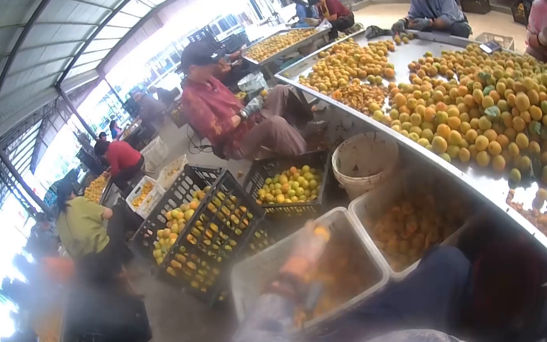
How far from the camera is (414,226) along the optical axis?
76.5cm

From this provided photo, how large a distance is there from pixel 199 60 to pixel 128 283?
1.44 metres

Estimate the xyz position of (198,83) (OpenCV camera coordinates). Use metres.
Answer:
(-0.414, -0.475, 1.209)

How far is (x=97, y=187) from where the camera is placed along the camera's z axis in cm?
251.7

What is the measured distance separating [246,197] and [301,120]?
37.01 inches

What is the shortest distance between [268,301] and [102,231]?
1534 mm

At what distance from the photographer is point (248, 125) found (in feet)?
4.59

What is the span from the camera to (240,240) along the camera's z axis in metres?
0.95

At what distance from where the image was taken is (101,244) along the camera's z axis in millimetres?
1243

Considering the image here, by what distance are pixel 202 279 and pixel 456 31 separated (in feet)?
7.30

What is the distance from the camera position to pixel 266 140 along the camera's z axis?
1.28 meters

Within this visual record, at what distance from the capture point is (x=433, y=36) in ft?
4.12

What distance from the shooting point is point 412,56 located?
4.047 feet

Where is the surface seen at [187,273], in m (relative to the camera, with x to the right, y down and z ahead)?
(-0.312, 0.357, 0.758)

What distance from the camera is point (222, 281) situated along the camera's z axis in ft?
2.86

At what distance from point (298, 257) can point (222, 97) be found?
3.574ft

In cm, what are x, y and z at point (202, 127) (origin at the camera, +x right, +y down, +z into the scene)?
(-38.0, -23.2, 123.4)
